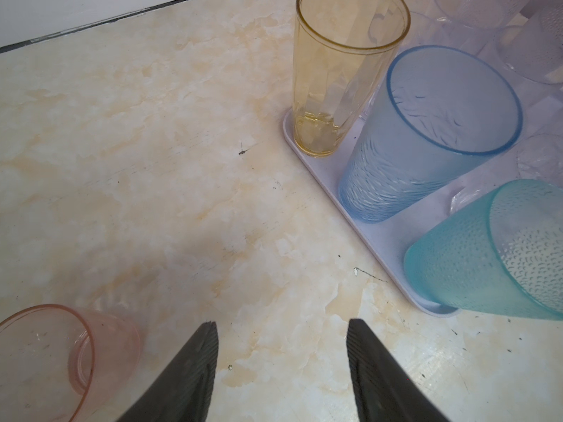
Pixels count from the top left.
Input: How far into the scene is pixel x=212, y=328, counting from the camera in centimeters? A rough figure will do. Format: JSON
Output: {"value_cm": 9}
Input: Depth to pixel x=286, y=78, please. (in centimeters) A rough figure will do. Format: JSON
Output: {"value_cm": 33}
Input: Identify whichever of pixel x=234, y=202 and pixel x=149, y=36 lies farther from the camera. Format: JSON
Output: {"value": "pixel x=149, y=36"}
Input: Give the range difference of pixel x=67, y=70 relative to pixel x=325, y=299. (in centimeters) A rough figure will do. Format: JSON
Output: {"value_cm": 8}
